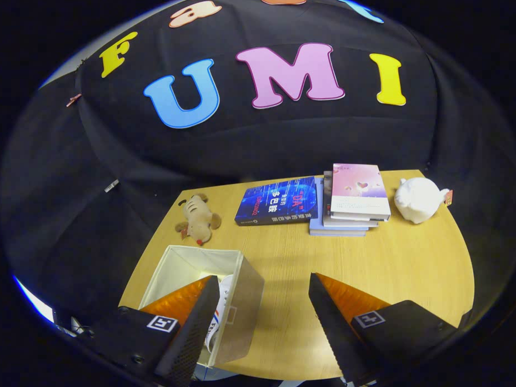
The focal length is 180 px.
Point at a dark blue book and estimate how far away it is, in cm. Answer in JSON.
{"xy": [275, 202], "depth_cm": 58.7}
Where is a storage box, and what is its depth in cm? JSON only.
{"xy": [193, 263], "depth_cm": 42.9}
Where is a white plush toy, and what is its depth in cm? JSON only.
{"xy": [419, 199], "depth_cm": 37.6}
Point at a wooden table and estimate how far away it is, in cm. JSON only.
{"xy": [404, 266], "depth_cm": 34.5}
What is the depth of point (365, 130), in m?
0.61
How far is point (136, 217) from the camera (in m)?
0.95
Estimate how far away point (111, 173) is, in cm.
80.2
